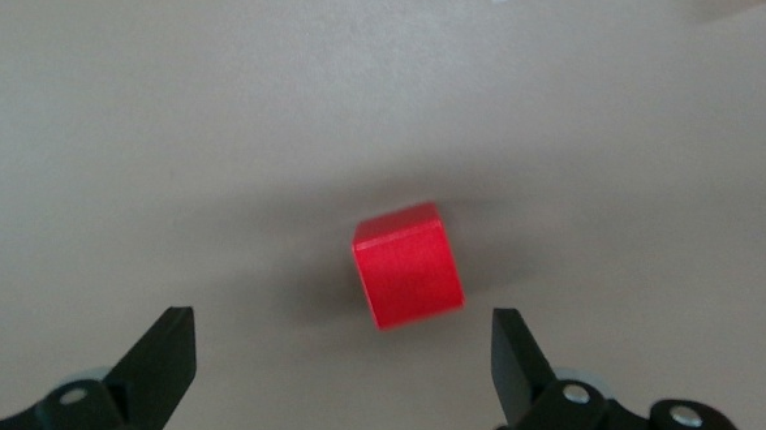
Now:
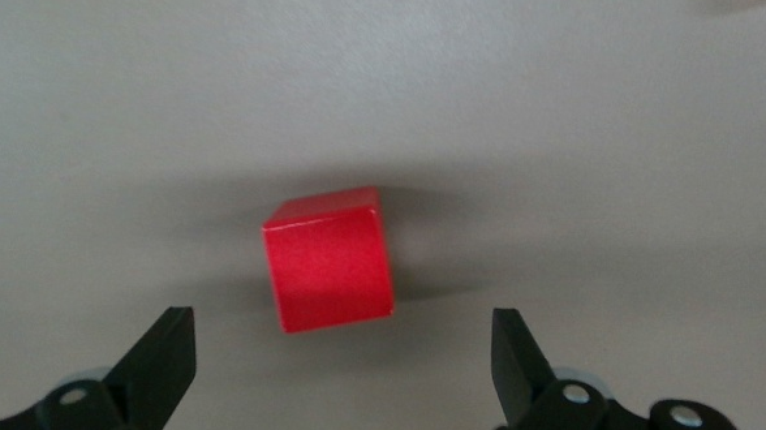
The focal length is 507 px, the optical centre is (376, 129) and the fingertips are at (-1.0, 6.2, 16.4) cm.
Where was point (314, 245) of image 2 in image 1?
[395, 258]
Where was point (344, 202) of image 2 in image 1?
[414, 220]
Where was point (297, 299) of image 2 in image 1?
[386, 301]
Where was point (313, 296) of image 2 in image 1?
[398, 298]
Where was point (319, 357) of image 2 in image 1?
[405, 350]
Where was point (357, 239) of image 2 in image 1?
[429, 249]
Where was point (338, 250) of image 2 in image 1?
[414, 260]
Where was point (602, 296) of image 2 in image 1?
[637, 273]
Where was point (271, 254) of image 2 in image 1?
[361, 268]
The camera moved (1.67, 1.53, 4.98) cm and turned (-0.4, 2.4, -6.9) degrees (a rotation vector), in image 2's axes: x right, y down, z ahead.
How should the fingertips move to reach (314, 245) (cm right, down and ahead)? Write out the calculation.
Same point in image 1: (395, 258)
Lens distortion: small
Corrected for the turn = (395, 258) rotated by (0.4, -2.4, 6.9) degrees = (358, 254)
Shift in x = 358 - 314 = 44 px
Pixels from centre = 358 - 376 = -18 px
Depth = (focal length * move right - pixels from centre * move ahead) / shift = (507 * 1.67 - (-18) * 4.98) / 44 = (846.69 - (-89.64)) / 44 = 936.33 / 44 = 21.3 cm
Right of the camera = (x - centre x) * depth / focal length = (314 - 376) * 21.3 / 507 = -2.6 cm
Down from the camera = (y - centre y) * depth / focal length = (245 - 129) * 21.3 / 507 = 4.9 cm
From the fingertips = (right, down, depth) - fingertips = (-2.6, 4.9, 21.3) - (-1.0, 6.2, 16.4) = (-1.6, -1.3, 4.9) cm
Would closing now pinch that exact spot? no
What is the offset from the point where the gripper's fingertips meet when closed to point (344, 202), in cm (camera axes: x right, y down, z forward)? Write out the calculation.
Same point in image 1: (414, 220)
Lens distortion: small
Corrected for the turn = (414, 220) rotated by (0.4, -2.4, 6.9) degrees = (382, 219)
Shift in x = 382 - 344 = 38 px
Pixels from centre = 382 - 376 = 6 px
Depth = (focal length * move right - pixels from centre * move ahead) / shift = (507 * 1.67 - 6 * 4.98) / 38 = (846.69 - 29.88) / 38 = 816.81 / 38 = 21.5 cm
Right of the camera = (x - centre x) * depth / focal length = (344 - 376) * 21.5 / 507 = -1.4 cm
Down from the camera = (y - centre y) * depth / focal length = (202 - 129) * 21.5 / 507 = 3.1 cm
From the fingertips = (right, down, depth) - fingertips = (-1.4, 3.1, 21.5) - (-1.0, 6.2, 16.4) = (-0.4, -3.1, 5.1) cm
Would closing now pinch that exact spot? no
